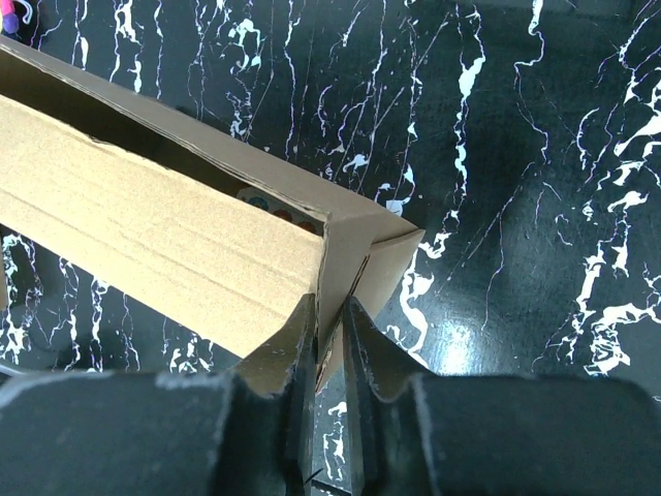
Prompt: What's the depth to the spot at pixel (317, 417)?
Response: 36.1 centimeters.

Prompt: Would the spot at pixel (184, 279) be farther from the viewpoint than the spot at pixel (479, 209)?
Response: No.

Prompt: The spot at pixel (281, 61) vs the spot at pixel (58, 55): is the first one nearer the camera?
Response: Yes.

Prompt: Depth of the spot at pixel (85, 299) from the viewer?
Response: 43.6 centimeters.

